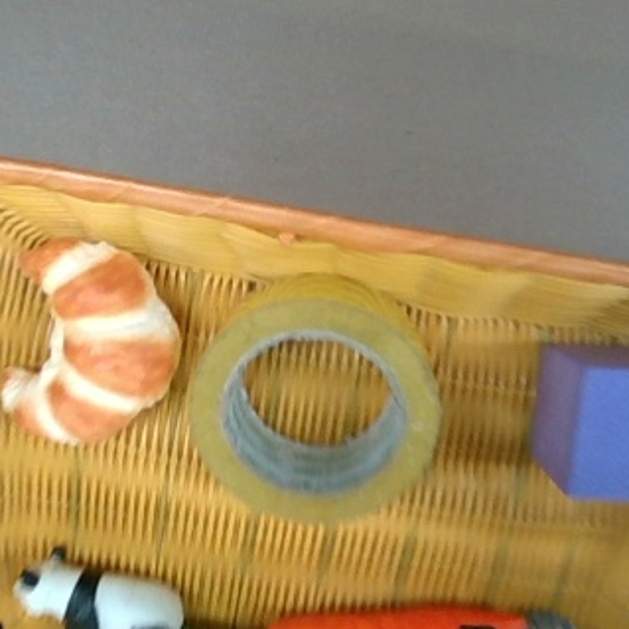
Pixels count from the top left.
The range from the camera to the croissant is 346 mm.
The true width of the tape is 111 mm.
The camera is separated from the tape by 366 mm.
